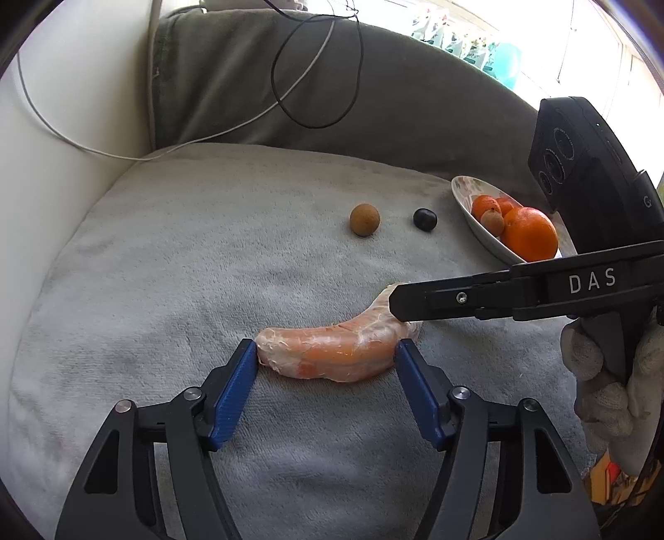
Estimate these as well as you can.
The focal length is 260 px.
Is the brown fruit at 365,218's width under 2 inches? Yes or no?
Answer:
yes
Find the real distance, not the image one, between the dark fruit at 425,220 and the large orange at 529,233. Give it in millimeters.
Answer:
110
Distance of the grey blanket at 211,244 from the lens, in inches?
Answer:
6.5
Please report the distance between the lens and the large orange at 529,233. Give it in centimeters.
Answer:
18.6
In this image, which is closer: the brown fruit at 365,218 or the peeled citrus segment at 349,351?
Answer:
peeled citrus segment
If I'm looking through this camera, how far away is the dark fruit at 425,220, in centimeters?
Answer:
22.3
